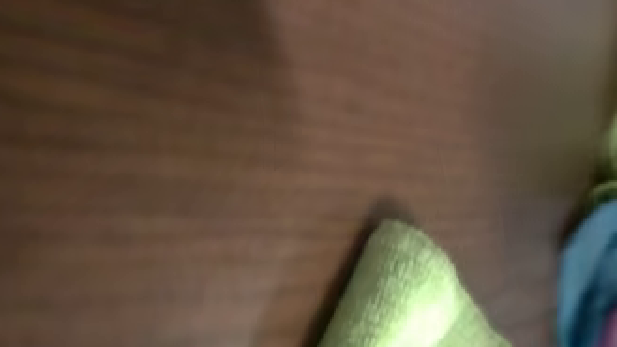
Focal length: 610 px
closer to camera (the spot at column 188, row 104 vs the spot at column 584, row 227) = the spot at column 188, row 104
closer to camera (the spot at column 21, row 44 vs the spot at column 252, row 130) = the spot at column 21, row 44
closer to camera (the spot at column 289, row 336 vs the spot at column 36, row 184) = the spot at column 36, row 184
